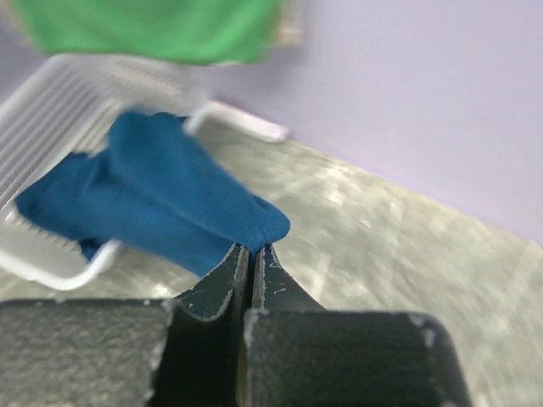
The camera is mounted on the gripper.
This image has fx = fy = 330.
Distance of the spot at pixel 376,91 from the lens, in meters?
roughly 0.445 m
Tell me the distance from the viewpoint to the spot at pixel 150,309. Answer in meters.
roughly 0.034 m
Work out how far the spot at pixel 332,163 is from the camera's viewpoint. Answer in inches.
roughly 23.1 in
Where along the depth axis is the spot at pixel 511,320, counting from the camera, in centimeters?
roughly 49.3 cm
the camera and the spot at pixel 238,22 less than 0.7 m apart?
yes
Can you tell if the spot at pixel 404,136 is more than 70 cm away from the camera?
no
